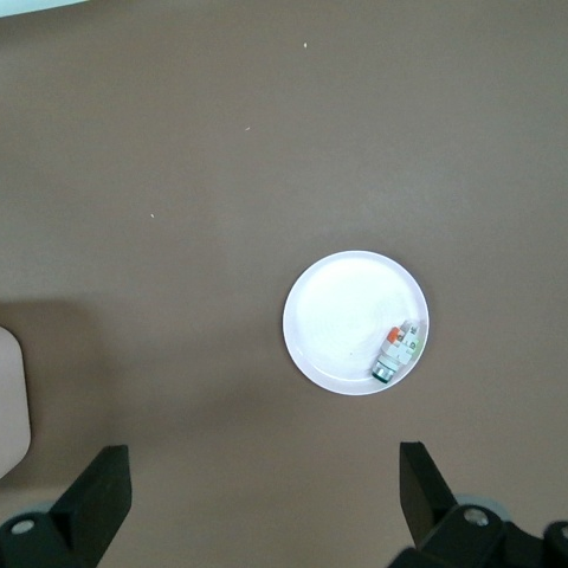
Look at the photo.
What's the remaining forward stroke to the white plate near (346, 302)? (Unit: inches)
17.0 inches.
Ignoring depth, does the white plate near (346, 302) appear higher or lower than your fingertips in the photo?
Higher.
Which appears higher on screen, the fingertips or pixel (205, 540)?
The fingertips.
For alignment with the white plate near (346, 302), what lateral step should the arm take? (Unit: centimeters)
8.1 centimeters to the right.
